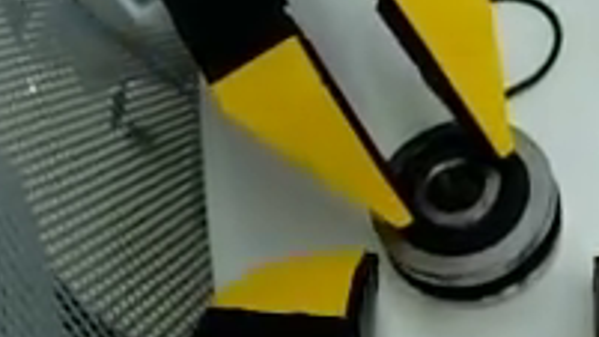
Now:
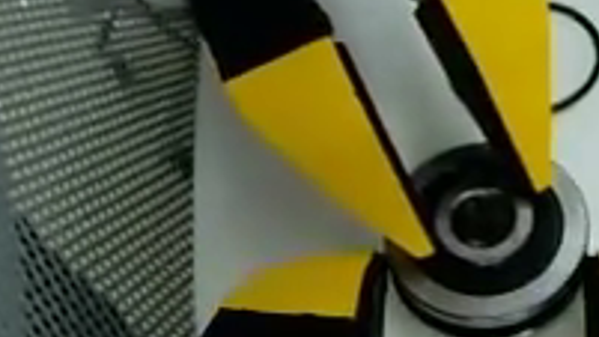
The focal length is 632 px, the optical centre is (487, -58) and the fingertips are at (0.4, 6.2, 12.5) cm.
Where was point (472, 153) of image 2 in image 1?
[442, 131]
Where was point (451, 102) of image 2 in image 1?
[421, 89]
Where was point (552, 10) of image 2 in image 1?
out of view
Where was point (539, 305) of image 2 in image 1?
[516, 259]
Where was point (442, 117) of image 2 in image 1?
[414, 103]
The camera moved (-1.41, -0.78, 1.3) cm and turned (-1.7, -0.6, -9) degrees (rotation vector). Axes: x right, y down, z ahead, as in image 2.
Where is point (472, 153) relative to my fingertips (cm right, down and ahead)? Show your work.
In image 1: (442, 131)
Lens distortion: small
With the camera's turn undone = (442, 131) rotated by (1.7, 0.6, 9) degrees = (422, 102)
Disparity in y = 102 - 153 = -51 px
Pixels from centre = 102 - (-58) = 160 px
Depth = (focal length * move down - pixels from centre * move ahead) / disparity = (632 * (-0.78) - 160 * 1.3) / (-51) = (-492.96 - 208) / (-51) = -700.96 / (-51) = 13.7 cm
Right of the camera ≈ -0.3 cm
Down from the camera ≈ 4.8 cm
From the fingertips = (right, down, depth) - fingertips = (-0.3, 4.8, 13.7) - (0.4, 6.2, 12.5) = (-0.7, -1.4, 1.2) cm
Between the fingers? maybe
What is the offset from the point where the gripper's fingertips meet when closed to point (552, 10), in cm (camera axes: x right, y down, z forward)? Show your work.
In image 1: out of view, so can't triangulate
Depth ≈ 18.8 cm
Right of the camera = (x - centre x) * depth / focal length = (552 - 487) * 18.8 / 632 = 1.9 cm
Down from the camera = (y - centre y) * depth / focal length = (10 - (-58)) * 18.8 / 632 = 2.0 cm
From the fingertips = (right, down, depth) - fingertips = (1.9, 2.0, 18.8) - (0.4, 6.2, 12.5) = (1.5, -4.2, 6.3) cm
Between the fingers? no
